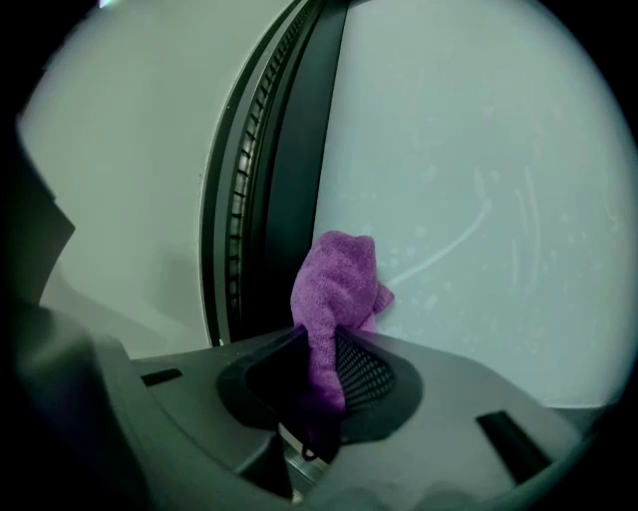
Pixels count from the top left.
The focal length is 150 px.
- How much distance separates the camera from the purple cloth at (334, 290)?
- roughly 105 millimeters
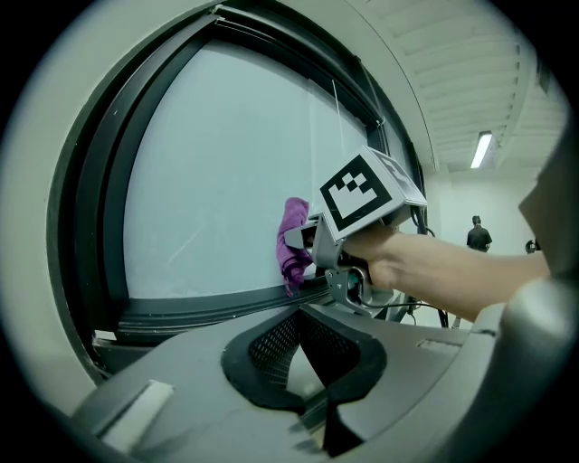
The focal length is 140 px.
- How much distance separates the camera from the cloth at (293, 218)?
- roughly 243 millimeters
